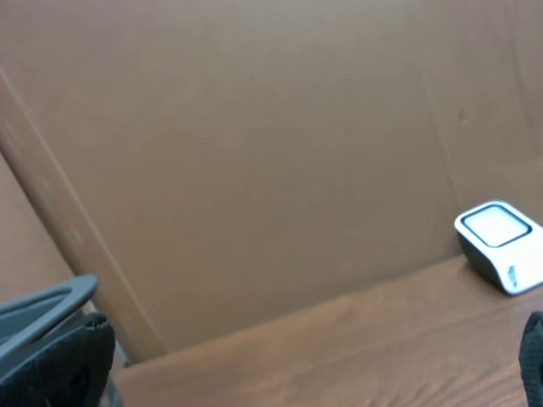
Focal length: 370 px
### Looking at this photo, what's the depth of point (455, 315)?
The distance from the camera to point (455, 315) is 48.3 centimeters.

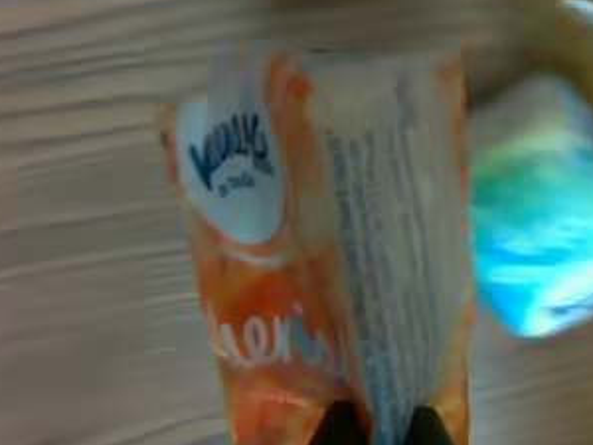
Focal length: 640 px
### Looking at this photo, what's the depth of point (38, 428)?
The distance from the camera to point (38, 428) is 27.3 centimeters.

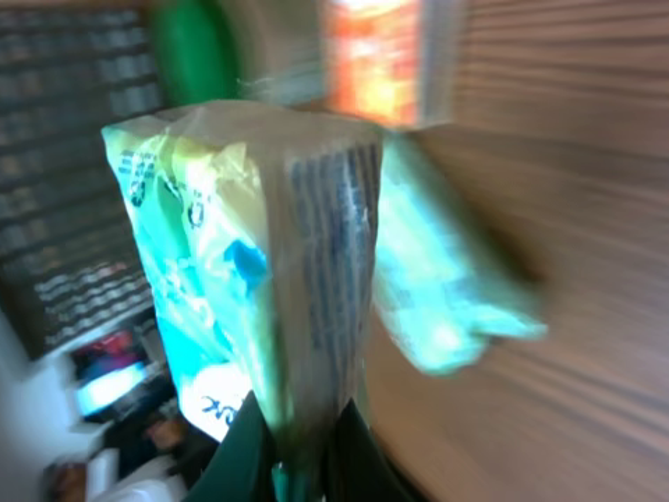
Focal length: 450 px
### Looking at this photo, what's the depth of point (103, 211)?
The distance from the camera to point (103, 211) is 50.7 centimeters.

